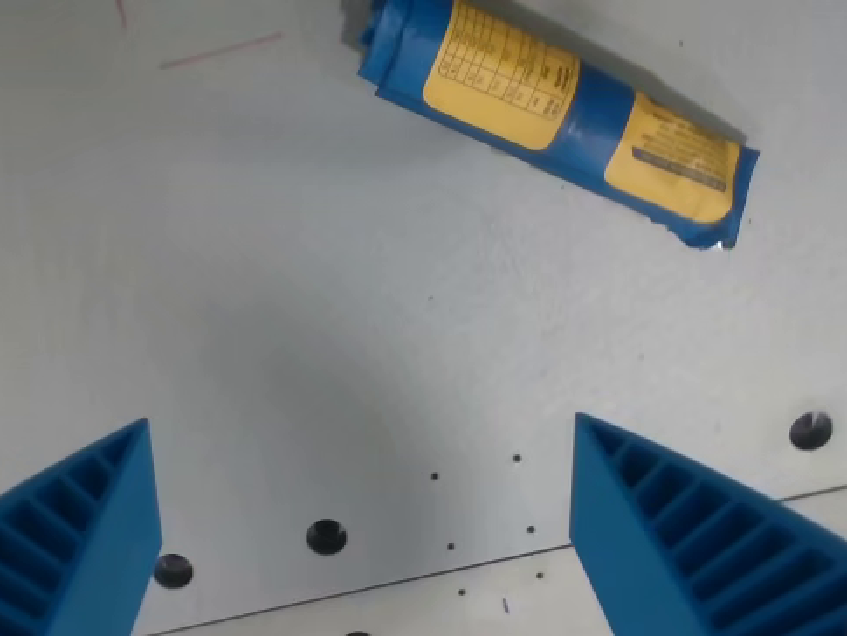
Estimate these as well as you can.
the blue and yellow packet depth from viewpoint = 0.357 metres
